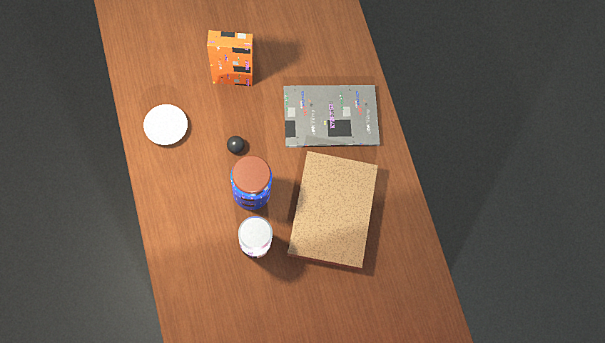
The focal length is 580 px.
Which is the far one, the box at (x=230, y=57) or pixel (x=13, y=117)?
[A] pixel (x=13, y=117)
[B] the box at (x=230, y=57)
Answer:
[A]
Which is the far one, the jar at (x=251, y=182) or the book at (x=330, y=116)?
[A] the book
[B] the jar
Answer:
[A]
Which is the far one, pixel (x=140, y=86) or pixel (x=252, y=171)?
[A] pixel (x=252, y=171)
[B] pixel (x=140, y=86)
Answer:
[B]
